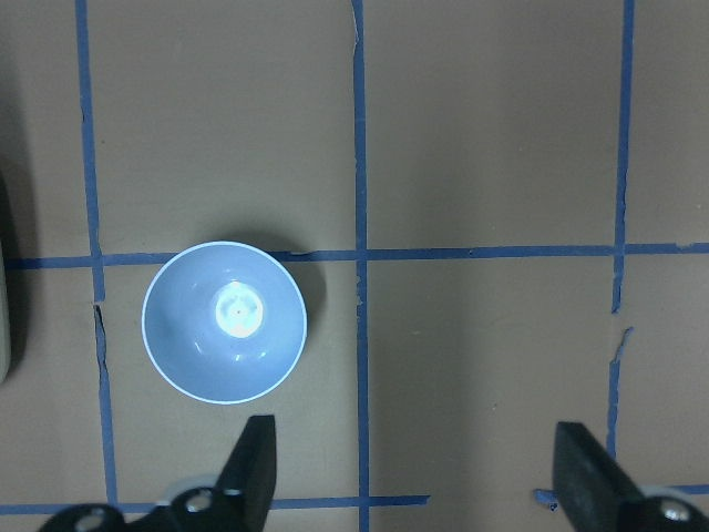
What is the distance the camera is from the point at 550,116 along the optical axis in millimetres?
466

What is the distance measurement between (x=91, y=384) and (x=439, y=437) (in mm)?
334

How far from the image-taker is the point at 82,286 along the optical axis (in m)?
0.475

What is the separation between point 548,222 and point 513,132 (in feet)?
0.291

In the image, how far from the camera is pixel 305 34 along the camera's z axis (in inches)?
17.92

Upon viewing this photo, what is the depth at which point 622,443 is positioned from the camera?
1.635 ft

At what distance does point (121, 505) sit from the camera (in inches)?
19.57

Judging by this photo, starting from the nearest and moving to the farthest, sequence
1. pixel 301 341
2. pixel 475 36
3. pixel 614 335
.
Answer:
pixel 301 341 < pixel 475 36 < pixel 614 335

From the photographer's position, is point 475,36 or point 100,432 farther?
point 100,432

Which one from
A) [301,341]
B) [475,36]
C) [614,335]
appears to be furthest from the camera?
[614,335]

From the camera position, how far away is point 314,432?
1.618ft

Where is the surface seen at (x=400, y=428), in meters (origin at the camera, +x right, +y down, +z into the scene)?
(0.041, 0.154, 0.493)

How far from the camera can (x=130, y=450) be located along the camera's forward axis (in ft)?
1.614

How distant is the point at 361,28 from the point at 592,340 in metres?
0.358

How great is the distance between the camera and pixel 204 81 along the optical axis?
0.458 meters

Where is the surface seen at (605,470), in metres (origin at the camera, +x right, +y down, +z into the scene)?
(0.057, 0.047, 0.119)

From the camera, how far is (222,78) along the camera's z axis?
458mm

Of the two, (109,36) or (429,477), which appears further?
(429,477)

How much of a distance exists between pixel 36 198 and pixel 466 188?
1.287ft

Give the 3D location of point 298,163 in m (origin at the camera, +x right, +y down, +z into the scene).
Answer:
(-0.053, -0.095, 0.467)

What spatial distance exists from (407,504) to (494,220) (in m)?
0.287

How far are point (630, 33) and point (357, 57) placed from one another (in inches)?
9.72

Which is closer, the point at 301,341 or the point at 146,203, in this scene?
the point at 301,341
